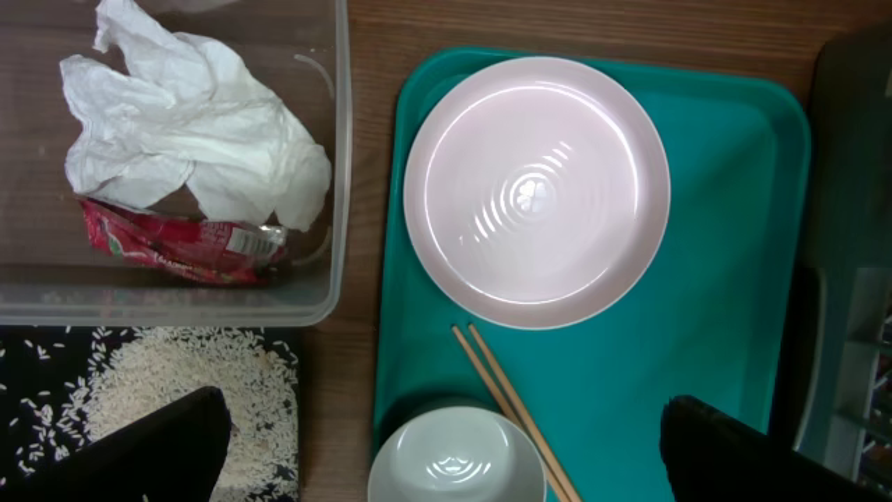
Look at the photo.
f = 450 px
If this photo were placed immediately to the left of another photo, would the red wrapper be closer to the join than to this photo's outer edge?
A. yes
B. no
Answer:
B.
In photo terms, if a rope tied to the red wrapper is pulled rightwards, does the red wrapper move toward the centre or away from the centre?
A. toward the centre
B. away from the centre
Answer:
A.
